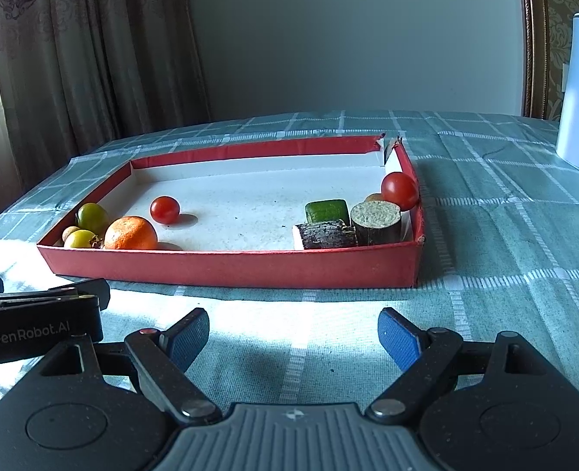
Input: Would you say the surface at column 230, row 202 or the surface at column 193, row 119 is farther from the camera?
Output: surface at column 193, row 119
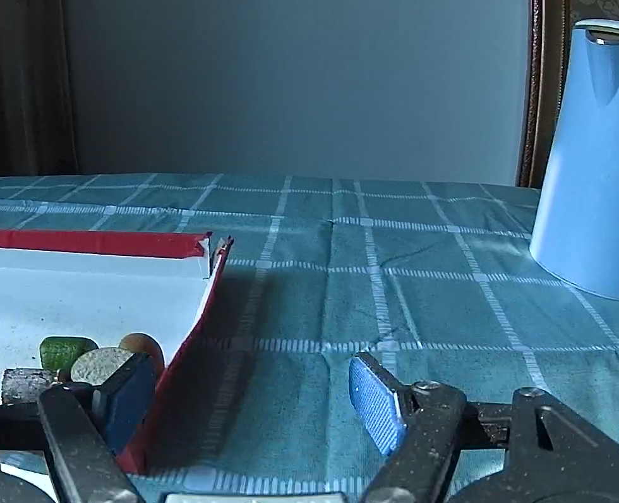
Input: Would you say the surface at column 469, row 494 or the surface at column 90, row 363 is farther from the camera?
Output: surface at column 90, row 363
